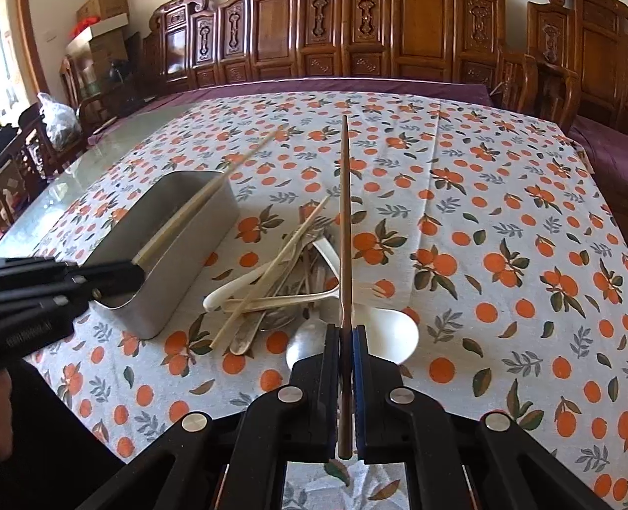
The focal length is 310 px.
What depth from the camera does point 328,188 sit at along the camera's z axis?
15.31 inches

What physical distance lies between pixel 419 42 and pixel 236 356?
1327 mm

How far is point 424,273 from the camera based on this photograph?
0.899 ft

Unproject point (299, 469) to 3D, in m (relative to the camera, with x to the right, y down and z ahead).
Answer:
(-0.014, 0.147, 0.174)

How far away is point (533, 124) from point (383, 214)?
49.0 centimetres

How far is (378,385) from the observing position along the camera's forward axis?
8.3 cm

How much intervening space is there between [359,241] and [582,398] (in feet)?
0.882

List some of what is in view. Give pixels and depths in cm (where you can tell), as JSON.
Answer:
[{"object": "dark brown chopstick", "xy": [344, 223]}, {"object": "orange-print cloth", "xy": [496, 272], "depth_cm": 26.0}, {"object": "fork", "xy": [315, 228], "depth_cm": 33.7}, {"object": "bamboo chopstick", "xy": [207, 195], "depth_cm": 32.3}, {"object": "white spoon", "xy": [392, 332], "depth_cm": 22.5}, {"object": "metal spoon", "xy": [304, 340], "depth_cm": 23.2}]

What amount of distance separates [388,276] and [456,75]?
1180mm

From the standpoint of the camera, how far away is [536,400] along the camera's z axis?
0.170 meters

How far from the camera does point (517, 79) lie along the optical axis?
639mm

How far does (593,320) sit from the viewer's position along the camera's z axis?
0.653 ft

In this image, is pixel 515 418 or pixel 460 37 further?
pixel 460 37

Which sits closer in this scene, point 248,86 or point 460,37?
point 460,37

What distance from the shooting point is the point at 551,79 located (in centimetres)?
57.2

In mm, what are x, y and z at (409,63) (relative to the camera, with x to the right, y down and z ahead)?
(382, -817, 1070)

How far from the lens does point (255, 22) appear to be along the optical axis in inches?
47.44

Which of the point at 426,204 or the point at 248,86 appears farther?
the point at 248,86
